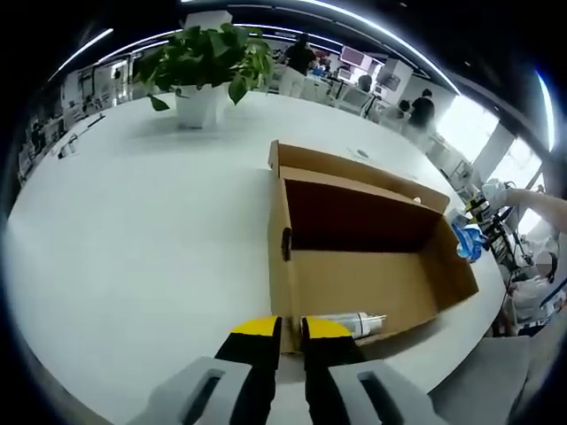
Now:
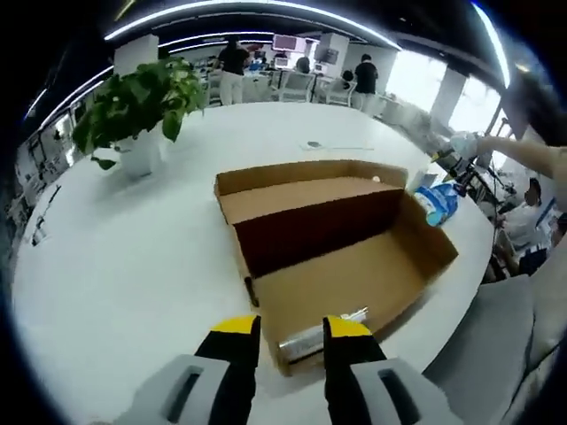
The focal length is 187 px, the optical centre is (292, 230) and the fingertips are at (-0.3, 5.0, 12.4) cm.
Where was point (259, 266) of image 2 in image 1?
[293, 239]
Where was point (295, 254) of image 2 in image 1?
[330, 240]
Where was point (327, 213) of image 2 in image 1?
[371, 210]
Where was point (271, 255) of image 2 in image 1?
[309, 232]
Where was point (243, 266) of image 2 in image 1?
[286, 218]
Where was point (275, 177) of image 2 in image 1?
[329, 166]
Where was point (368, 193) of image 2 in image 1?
[412, 204]
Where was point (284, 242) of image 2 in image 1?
[326, 222]
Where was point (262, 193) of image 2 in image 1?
[313, 174]
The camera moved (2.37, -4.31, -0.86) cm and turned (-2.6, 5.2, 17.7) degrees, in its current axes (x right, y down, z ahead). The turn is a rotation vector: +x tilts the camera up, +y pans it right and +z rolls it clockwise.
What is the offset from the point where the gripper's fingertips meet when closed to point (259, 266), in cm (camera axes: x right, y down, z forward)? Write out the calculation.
In image 1: (293, 239)
Lens distortion: small
With the camera's turn undone = (293, 239) rotated by (2.6, -5.2, -17.7) degrees = (278, 233)
Shift in y = 233 - 266 = -33 px
Pixels from centre = 233 - 230 = 3 px
Depth = (focal length · move down - pixels from centre · move ahead) / shift = (187 · (-4.31) - 3 · (-0.86)) / (-33) = (-805.97 - (-2.58)) / (-33) = -803.39 / (-33) = 24.3 cm
Right of the camera ≈ -4.4 cm
Down from the camera ≈ 4.8 cm
Offset = (right, down, depth) - fingertips = (-4.4, 4.8, 24.3) - (-0.3, 5.0, 12.4) = (-4.1, -0.2, 11.9) cm
Between the fingers? no
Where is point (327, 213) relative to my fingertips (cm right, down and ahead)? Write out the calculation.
In image 1: (371, 210)
Lens distortion: too large to triangulate
Depth ≈ 24.1 cm
Right of the camera = (x - centre x) · depth / focal length = (327 - 292) · 24.1 / 187 = 4.5 cm
Down from the camera = (y - centre y) · depth / focal length = (213 - 230) · 24.1 / 187 = -2.2 cm
Offset = (right, down, depth) - fingertips = (4.5, -2.2, 24.1) - (-0.3, 5.0, 12.4) = (4.8, -7.2, 11.7) cm
Between the fingers? no
